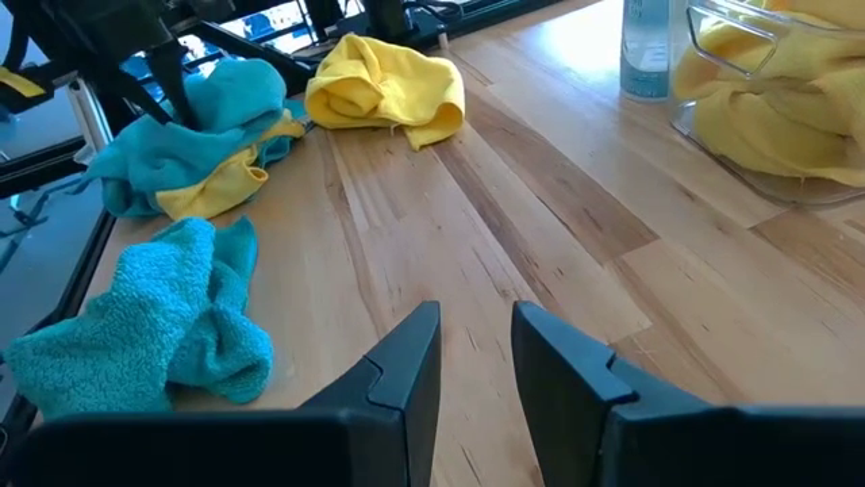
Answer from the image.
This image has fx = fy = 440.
Which direction of camera yaw, left or right, would bring the teal towel at <160, 157> closer to the middle of the image?
Answer:
left
If this photo were flipped horizontally, would the bottle at <644, 72> appear on the left or right side of the gripper?
Answer:
left
The teal towel at <160, 157> gets reached by a sideways scan starting at the image centre if the scan goes which way, right or left?
Answer:
left
